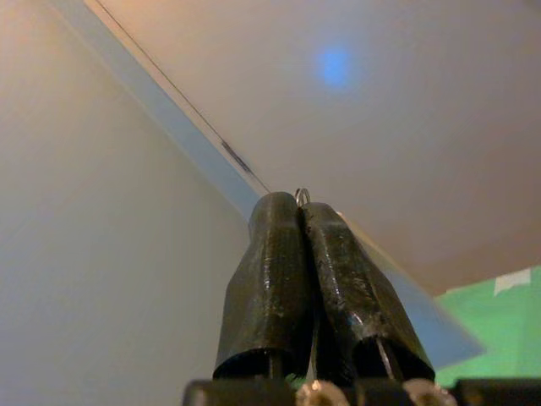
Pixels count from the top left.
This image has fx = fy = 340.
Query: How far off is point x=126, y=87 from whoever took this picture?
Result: 93 centimeters
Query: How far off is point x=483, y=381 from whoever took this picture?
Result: 6 centimeters
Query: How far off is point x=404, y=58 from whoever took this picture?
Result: 77 centimeters
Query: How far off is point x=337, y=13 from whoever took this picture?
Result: 78 centimeters
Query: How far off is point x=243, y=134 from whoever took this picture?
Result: 99 centimeters
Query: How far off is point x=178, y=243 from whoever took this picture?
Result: 83 centimeters
